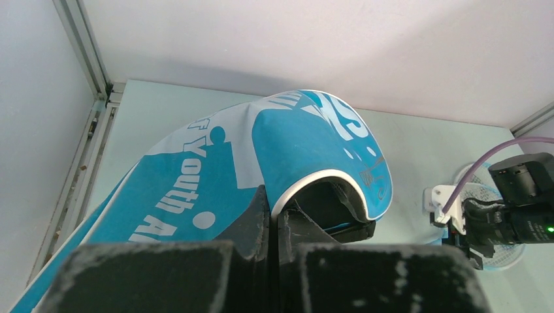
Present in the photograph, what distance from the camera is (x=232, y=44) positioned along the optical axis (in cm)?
56.2

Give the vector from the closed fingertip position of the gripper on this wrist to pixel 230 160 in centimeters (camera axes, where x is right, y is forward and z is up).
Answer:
(-2.4, 0.1, 1.6)

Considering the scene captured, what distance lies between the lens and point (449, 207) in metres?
0.408

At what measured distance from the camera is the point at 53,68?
457 mm

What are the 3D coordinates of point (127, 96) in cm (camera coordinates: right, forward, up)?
(-32.3, 59.8, 13.2)

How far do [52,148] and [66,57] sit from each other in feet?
0.534

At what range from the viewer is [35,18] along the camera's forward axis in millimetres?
402

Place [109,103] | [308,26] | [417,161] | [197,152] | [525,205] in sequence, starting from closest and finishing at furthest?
[197,152]
[525,205]
[308,26]
[109,103]
[417,161]

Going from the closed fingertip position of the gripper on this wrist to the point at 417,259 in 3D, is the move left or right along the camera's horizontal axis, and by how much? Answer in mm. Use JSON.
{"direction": "right", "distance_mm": 18}

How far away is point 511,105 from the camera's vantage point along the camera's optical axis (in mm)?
792

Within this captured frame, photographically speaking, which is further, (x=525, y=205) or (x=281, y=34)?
(x=281, y=34)

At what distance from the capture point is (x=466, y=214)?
44.4cm

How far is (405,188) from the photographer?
64.7cm

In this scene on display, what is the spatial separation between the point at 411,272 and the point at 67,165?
25.35 inches

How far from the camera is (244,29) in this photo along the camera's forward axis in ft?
1.765

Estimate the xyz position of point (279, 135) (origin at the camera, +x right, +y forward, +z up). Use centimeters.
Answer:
(0.1, 14.0, 1.1)

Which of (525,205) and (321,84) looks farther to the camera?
(321,84)

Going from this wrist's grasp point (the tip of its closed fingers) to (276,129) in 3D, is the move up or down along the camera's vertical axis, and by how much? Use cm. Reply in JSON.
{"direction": "up", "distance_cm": 3.2}

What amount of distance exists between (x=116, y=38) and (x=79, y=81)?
0.374ft

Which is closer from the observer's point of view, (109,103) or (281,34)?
(281,34)

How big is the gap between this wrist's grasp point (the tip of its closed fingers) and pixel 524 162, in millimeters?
394

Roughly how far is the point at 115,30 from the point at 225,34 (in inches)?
8.00

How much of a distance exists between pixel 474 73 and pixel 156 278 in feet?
2.748

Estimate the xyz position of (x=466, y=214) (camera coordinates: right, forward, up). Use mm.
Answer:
(299, 444, -91)

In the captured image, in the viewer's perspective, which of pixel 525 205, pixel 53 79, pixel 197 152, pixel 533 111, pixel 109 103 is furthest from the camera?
pixel 533 111

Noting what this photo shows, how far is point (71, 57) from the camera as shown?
1.676ft

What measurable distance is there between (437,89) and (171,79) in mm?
652
